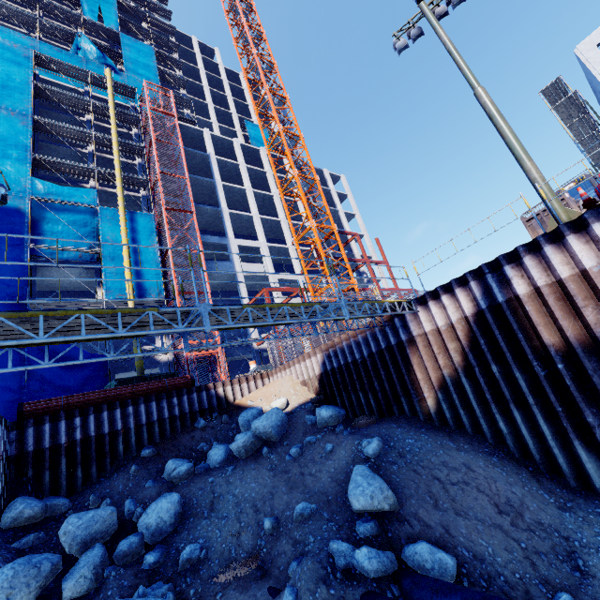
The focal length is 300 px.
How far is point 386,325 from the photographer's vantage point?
11.6 metres

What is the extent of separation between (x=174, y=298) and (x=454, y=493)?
8719 millimetres

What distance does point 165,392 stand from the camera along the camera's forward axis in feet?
49.9

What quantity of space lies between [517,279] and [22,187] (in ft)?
96.6

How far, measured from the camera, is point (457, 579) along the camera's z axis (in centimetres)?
612

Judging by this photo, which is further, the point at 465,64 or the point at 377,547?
the point at 465,64

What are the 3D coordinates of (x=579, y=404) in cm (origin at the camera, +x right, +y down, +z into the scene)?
(685, 256, 735)

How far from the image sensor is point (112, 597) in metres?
7.16

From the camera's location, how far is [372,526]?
7.09 m

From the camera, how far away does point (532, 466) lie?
8102 millimetres

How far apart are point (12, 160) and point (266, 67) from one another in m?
23.9

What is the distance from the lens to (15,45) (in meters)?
25.4

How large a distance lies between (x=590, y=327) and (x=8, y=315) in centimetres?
1153

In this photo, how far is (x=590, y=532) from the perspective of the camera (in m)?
6.55

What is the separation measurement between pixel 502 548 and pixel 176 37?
7113 cm

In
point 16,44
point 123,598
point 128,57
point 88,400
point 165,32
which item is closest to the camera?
point 123,598

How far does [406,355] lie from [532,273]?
4.81 meters

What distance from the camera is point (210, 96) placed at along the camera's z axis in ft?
154

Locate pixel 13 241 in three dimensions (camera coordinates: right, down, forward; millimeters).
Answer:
(-18572, -3799, 19453)

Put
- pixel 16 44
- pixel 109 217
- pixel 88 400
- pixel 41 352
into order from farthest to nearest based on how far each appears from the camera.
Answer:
pixel 16 44, pixel 109 217, pixel 41 352, pixel 88 400

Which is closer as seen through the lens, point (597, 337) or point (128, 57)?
point (597, 337)

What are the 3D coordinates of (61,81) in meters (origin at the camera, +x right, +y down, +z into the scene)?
(-24.69, -22.65, 31.05)

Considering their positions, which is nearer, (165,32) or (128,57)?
(128,57)
